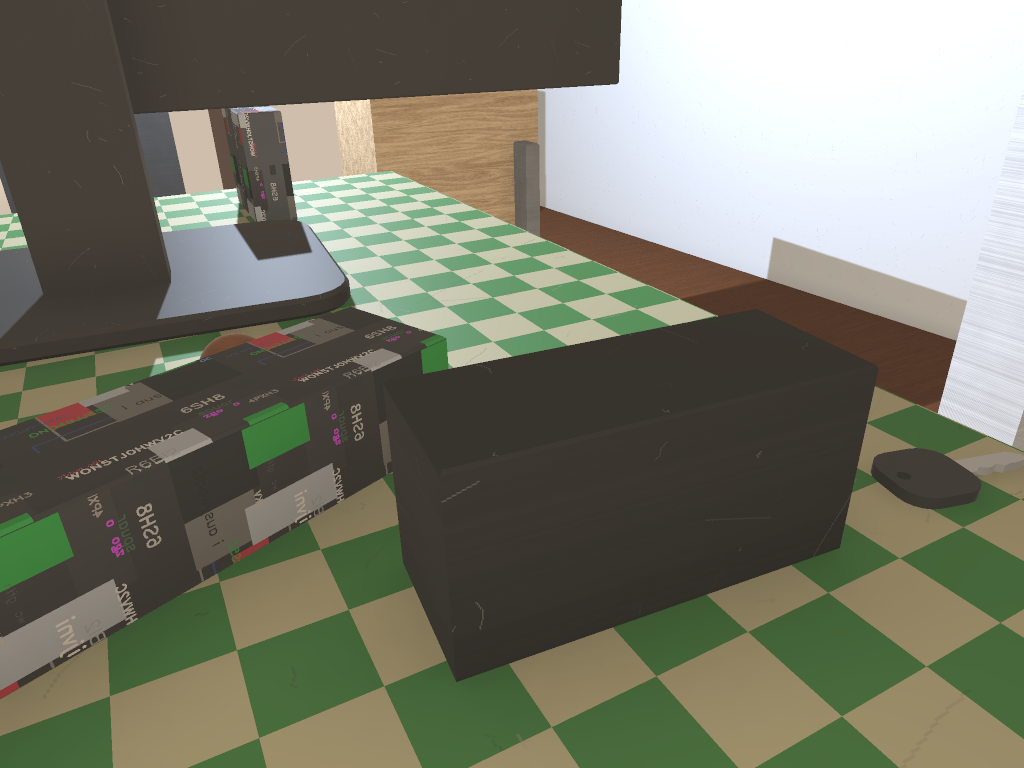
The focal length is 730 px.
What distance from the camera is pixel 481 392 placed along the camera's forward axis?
15.6 cm

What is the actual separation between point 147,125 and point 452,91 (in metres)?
1.957

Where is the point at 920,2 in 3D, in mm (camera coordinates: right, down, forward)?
(1220, -1139, 2195)

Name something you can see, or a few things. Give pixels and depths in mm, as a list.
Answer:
- key [937, 475]: 209 mm
- box [260, 162]: 493 mm

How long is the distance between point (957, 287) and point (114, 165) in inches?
100.01

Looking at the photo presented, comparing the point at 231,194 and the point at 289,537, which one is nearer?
the point at 289,537

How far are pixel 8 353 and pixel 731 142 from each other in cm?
299.8

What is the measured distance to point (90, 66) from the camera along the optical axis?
318 millimetres

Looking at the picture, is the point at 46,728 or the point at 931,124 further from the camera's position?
the point at 931,124

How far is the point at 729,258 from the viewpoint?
10.145 ft

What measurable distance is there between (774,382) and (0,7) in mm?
336

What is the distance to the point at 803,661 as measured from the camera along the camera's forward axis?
15.5 centimetres

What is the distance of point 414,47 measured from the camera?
0.391 m

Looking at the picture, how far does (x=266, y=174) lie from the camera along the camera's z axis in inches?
19.58

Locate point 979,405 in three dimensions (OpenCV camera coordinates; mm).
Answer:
(754, 35, 1184)

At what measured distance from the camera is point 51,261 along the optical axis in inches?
13.44

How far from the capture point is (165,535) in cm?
16.9
